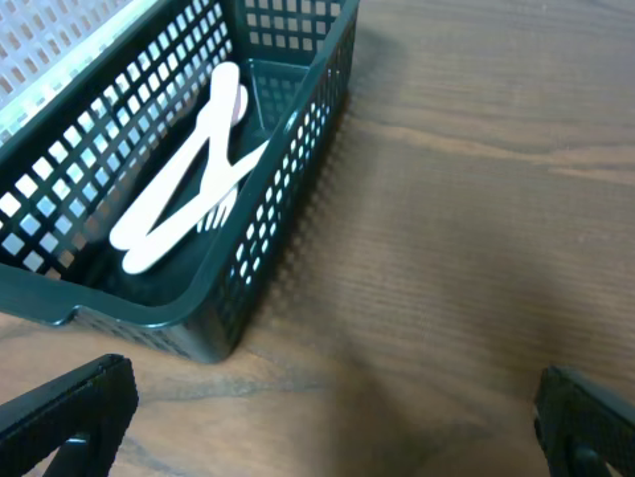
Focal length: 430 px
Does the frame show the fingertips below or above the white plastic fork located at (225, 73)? The fingertips appear below the white plastic fork located at (225, 73) in the frame.
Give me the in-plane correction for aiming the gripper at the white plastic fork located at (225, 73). Correction is 86 mm left and 48 mm up.
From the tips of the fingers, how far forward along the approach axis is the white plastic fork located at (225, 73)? Close to 289 mm.
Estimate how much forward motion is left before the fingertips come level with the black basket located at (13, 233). 117 mm from the fingertips.
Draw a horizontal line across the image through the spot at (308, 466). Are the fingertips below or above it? In the image, the fingertips are above the spot at (308, 466).
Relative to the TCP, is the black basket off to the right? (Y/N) N
